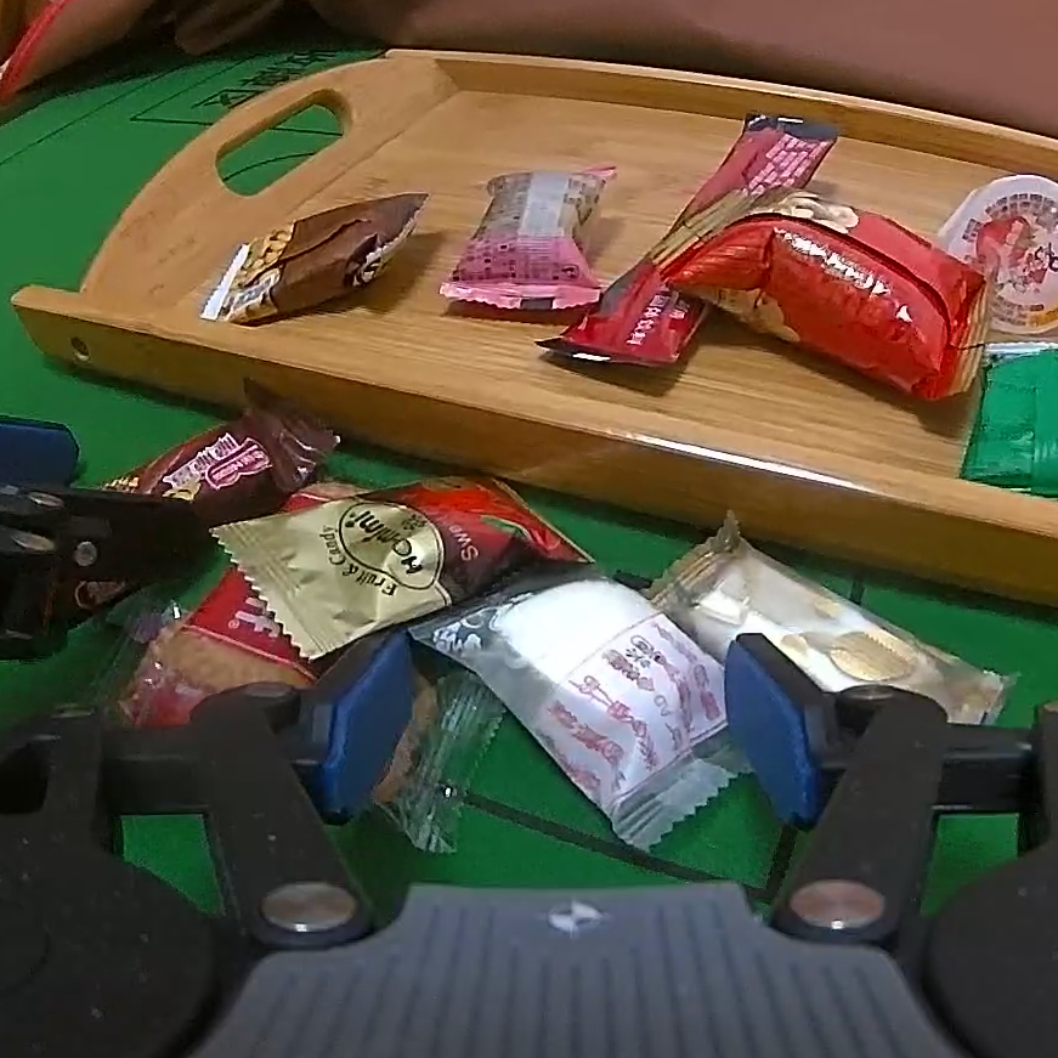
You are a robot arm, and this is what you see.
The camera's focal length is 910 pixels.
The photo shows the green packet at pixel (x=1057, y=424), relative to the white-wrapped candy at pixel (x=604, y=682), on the right.
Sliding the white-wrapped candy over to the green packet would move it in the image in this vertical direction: up.
